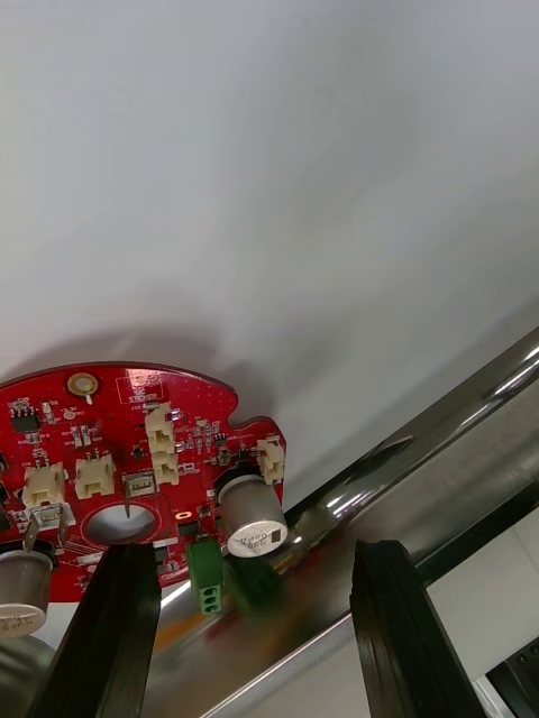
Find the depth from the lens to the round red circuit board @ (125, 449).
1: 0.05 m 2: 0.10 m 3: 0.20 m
2

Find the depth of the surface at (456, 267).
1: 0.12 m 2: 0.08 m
1

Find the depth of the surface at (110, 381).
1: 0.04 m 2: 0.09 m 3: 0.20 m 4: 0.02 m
2

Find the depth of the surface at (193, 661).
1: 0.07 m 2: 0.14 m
2

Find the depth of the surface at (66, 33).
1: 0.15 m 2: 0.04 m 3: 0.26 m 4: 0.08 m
4

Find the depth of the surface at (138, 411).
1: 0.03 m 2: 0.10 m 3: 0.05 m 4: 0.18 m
2

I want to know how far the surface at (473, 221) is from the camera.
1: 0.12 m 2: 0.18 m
1

